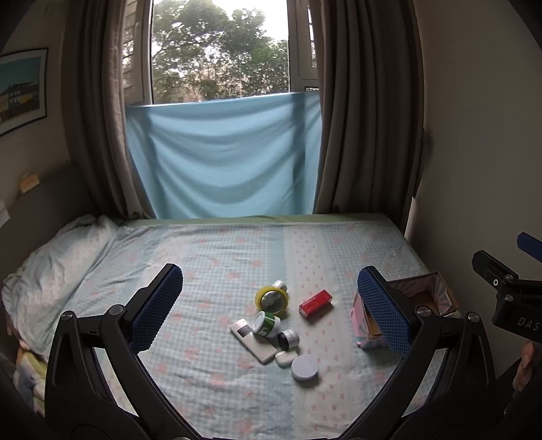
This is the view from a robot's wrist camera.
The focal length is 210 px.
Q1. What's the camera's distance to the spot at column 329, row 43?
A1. 70.1cm

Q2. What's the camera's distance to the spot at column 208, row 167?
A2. 121.0cm

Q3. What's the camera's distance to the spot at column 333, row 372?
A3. 40.6cm

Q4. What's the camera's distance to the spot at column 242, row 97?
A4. 103.3cm

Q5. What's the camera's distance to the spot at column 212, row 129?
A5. 110.6cm

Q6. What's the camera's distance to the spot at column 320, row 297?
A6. 60.3cm

